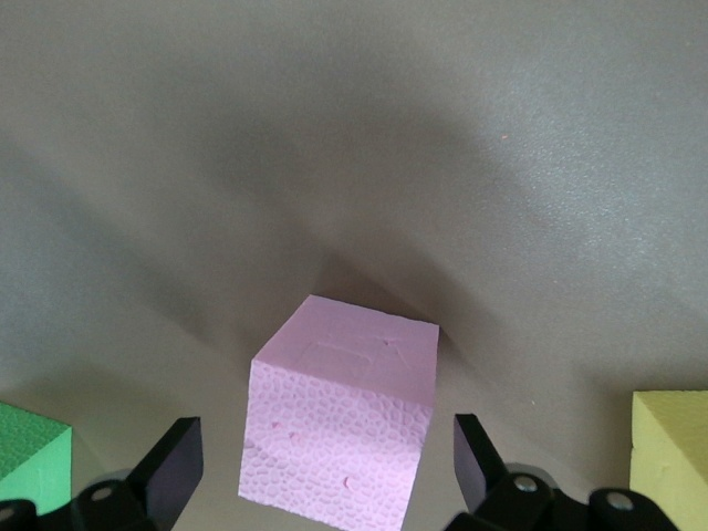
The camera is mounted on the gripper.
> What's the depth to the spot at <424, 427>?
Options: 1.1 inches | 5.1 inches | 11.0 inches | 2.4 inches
5.1 inches
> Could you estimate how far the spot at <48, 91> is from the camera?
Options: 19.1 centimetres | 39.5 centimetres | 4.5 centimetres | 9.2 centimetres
19.1 centimetres
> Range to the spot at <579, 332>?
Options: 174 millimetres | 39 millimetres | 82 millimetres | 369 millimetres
174 millimetres
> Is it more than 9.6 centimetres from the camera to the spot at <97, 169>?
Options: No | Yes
Yes
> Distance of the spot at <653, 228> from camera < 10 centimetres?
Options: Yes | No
No
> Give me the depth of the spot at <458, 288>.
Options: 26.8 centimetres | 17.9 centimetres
17.9 centimetres
